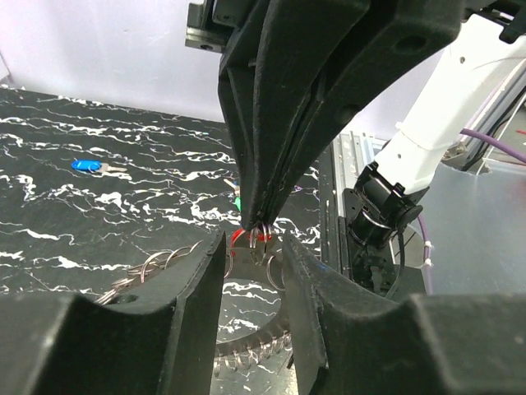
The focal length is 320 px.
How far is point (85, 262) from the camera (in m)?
0.444
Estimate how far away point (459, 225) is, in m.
0.587
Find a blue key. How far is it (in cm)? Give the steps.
Pixel: (85, 164)
Edge pixels: (71, 165), (101, 165)
Size in pixels = 101 − 71 = 30 px
Physical size ≈ 5.0 cm
Depth = focal length × physical size ÷ size in pixels = 320 × 5.0 ÷ 30 = 53.3 cm
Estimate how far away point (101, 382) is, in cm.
4.5
